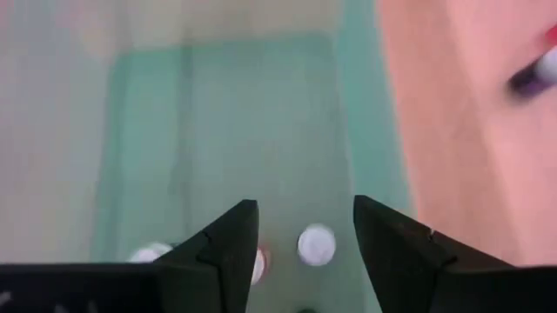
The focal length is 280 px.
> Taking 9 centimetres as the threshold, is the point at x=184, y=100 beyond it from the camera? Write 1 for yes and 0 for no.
1
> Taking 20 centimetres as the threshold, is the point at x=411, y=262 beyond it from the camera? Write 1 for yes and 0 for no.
0
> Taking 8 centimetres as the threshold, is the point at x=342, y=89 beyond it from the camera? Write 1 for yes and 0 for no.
1
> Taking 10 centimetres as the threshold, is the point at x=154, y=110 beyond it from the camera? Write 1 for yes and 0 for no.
1
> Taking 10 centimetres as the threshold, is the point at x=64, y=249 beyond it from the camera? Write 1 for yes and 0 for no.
1
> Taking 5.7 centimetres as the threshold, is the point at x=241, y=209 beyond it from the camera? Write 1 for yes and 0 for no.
1
